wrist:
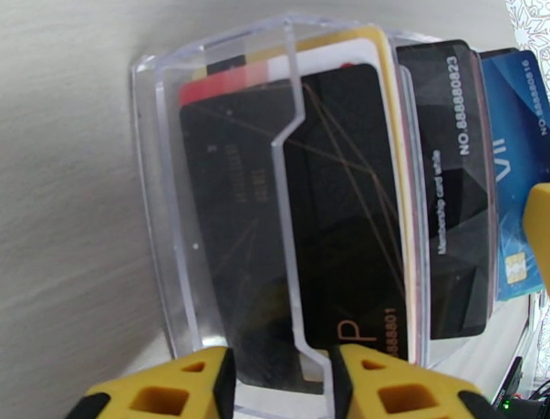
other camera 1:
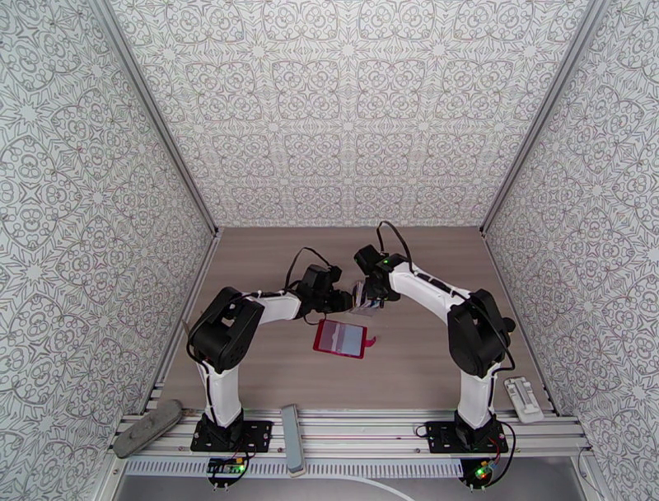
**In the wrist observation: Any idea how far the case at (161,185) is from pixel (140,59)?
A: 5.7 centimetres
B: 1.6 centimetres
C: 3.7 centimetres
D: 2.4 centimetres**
C

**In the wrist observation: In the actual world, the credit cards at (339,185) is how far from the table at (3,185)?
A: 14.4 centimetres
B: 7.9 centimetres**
B

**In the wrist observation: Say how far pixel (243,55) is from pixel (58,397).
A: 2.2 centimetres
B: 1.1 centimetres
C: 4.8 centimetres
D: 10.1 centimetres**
D

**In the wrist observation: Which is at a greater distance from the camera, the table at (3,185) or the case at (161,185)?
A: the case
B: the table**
A

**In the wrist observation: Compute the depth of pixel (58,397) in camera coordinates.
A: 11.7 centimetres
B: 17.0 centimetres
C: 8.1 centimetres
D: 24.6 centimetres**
C

